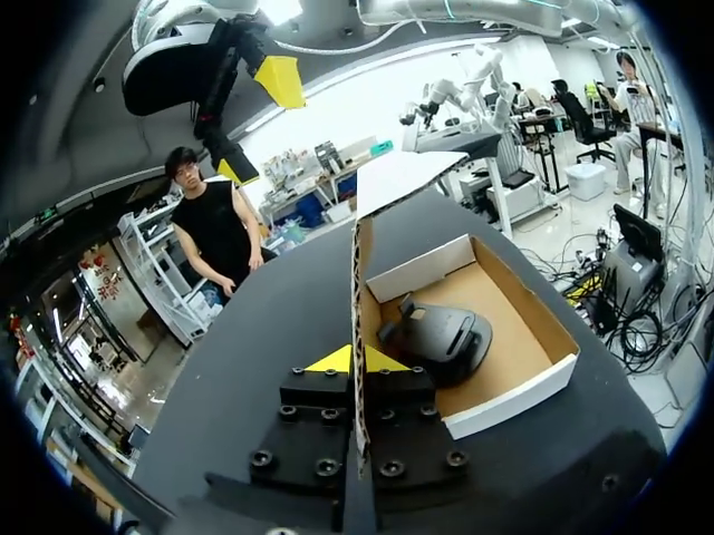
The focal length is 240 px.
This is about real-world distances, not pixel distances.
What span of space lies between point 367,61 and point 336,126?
1.555 metres

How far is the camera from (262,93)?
3.520m

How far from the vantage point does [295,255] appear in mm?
684

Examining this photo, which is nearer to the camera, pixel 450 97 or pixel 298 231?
pixel 450 97

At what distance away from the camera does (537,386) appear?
0.304ft

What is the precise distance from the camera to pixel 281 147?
14.448 ft

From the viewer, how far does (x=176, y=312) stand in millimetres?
2380

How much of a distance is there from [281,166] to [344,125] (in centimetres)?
158.9

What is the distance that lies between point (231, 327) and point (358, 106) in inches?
187.74

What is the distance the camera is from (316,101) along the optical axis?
393.0 cm

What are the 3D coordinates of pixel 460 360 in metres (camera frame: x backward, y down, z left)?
(-0.153, 0.074, -0.075)

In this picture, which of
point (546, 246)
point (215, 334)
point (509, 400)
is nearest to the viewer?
point (509, 400)

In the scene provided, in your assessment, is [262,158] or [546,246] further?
[262,158]

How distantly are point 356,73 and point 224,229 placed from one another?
14.073 ft

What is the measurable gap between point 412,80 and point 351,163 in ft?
7.259

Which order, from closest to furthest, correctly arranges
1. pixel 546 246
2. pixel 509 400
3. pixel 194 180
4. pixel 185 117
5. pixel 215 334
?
pixel 509 400 < pixel 215 334 < pixel 194 180 < pixel 546 246 < pixel 185 117

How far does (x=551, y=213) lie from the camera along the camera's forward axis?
1.413m

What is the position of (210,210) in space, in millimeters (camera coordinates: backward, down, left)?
(-1126, -294, 844)

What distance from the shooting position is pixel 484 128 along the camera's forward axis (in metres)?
1.504

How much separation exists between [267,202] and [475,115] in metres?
4.165

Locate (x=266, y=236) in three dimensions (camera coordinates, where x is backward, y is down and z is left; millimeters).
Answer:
(-4244, -477, 1772)

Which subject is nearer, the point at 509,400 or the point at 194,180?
the point at 509,400

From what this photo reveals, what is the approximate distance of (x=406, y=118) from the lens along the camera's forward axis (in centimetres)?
177.0
